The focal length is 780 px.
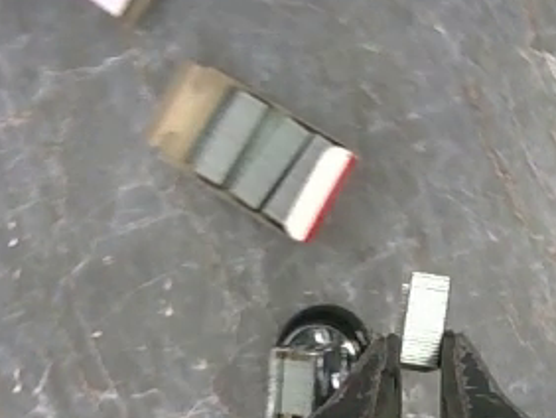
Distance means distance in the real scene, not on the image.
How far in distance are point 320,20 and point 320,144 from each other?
5.2cm

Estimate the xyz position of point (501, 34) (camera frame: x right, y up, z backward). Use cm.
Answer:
(8.3, 6.5, -28.3)

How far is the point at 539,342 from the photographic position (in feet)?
0.866

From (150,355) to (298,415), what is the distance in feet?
0.259

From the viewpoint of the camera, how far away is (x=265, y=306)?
0.304 meters

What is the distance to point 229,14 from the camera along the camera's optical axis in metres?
0.325

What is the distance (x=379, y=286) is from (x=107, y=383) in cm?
11.9

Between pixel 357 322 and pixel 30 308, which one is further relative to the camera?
pixel 30 308

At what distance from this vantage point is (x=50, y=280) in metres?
0.341

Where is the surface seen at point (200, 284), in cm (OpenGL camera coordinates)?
(-3.0, -3.0, -31.6)

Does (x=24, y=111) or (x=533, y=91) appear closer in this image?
(x=533, y=91)

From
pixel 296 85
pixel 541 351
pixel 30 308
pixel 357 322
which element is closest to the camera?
pixel 541 351

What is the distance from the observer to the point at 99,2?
1.097ft

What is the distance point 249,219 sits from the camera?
1.021ft

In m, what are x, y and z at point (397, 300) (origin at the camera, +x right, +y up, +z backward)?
(0.044, -0.034, -0.285)

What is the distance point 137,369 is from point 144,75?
0.391 feet

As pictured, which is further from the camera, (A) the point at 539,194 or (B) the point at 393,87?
(B) the point at 393,87

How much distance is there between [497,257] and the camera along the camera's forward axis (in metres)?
0.273

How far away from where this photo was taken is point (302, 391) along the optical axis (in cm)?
26.5

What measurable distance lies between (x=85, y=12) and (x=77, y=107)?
0.040 metres

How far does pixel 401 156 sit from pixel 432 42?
0.148 ft

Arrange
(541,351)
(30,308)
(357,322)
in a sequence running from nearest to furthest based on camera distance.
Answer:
(541,351)
(357,322)
(30,308)

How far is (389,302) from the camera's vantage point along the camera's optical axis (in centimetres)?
28.6
